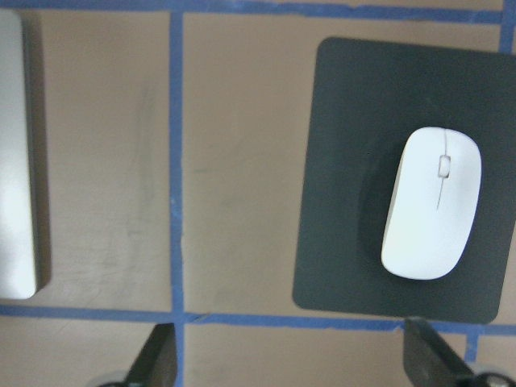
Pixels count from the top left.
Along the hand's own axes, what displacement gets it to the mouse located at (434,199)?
right 4.3 in; up 1.8 in; forward 4.2 in
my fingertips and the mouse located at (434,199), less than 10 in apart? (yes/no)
yes
